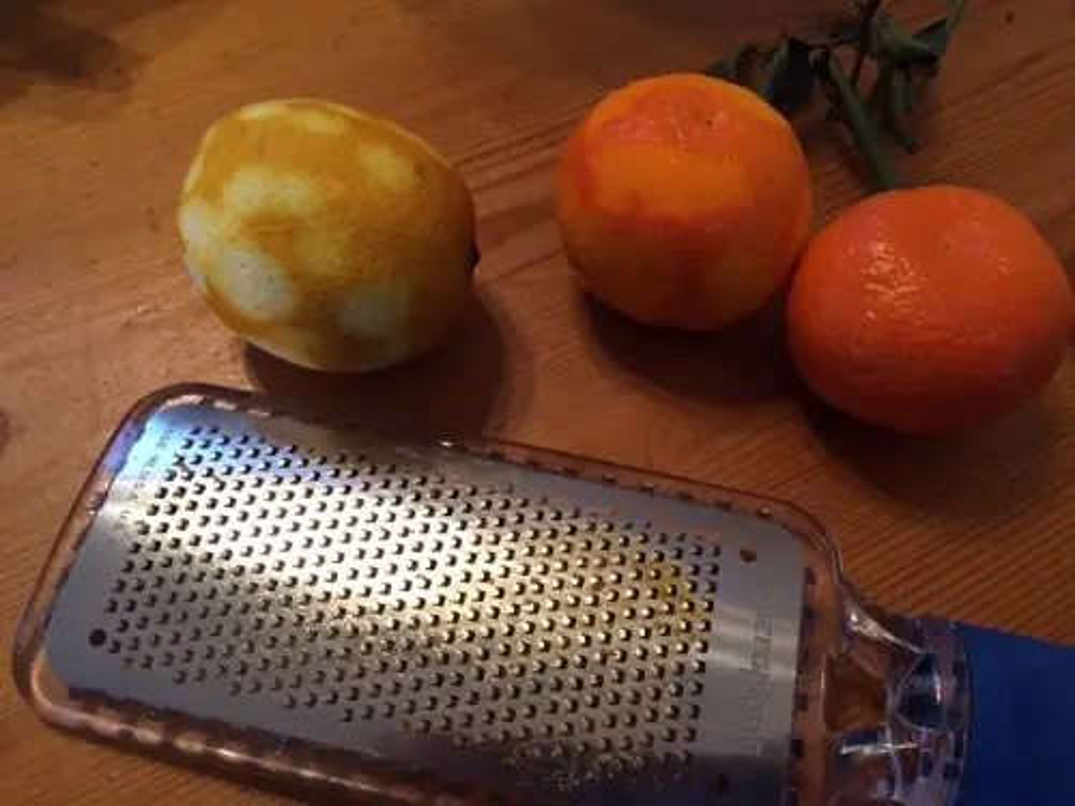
> width check, the yellow lemon at [327, 235] vs 3.3 centimeters: is it wider
yep
> width check, the mandarin orange at [684, 203] vs 3 centimeters: is it wider
yep
> Tell me the distance from the viewpoint to the mandarin orange at [684, 203]. I need it in centimetres. Round it.
Roughly 43 centimeters from the viewpoint.
